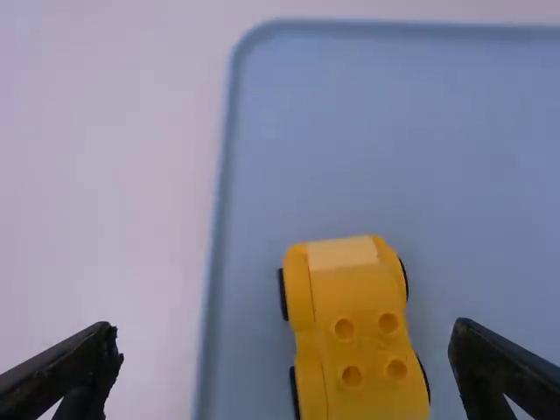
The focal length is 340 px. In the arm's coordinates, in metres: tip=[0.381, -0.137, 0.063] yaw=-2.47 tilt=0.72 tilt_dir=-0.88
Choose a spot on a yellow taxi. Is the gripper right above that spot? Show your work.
Yellow taxi: pixel (354, 325)
Where the gripper would land: (287, 327)
Offset right in the image: about 0.027 m
Offset up in the image: about 0.002 m
Image right, in the arm's axes = (cos(yaw), sin(yaw)) = (cos(-2.47), sin(-2.47)) = (-0.783, -0.622)
Image up, in the arm's axes = (-sin(yaw), cos(yaw)) = (0.622, -0.783)
Move = offset right * image right + offset up * image up = 0.027 * (-0.783, -0.622) + 0.002 * (0.622, -0.783) = (-0.020, -0.018) m
New position = tip + move = (0.381, -0.137) + (-0.020, -0.018) = (0.361, -0.155) m
Length of the move = sqrt((-0.020)^2 + (-0.018)^2) = 0.027 m
Lined up (within 0.02 m)? 0.027 >= 0.02, so no
